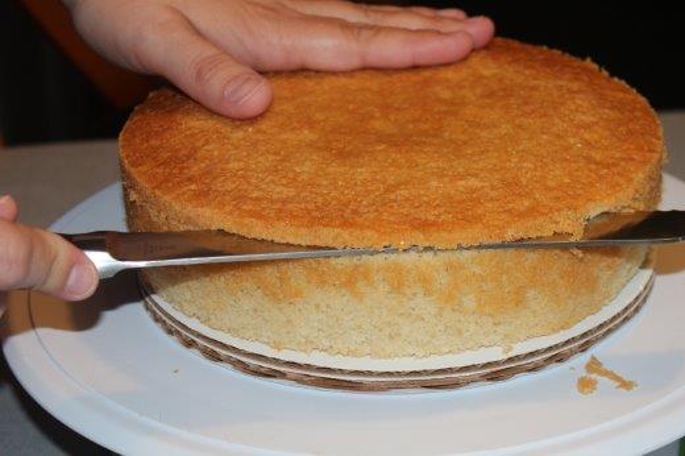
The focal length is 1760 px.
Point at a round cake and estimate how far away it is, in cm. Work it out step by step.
Position in the image: (401, 197)
Edge pixels: (128, 220), (657, 181)
Apparent size = √((657 - 128)² + (220 - 181)²) = 530 px
Actual size ≈ 22.0 cm
Depth = focal length · actual size / apparent size = 1760 · 22.0 / 530 = 73.1 cm
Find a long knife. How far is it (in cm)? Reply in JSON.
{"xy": [262, 251], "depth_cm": 68.8}
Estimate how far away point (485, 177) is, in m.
0.727
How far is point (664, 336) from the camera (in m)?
0.741
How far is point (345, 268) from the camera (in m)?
0.692
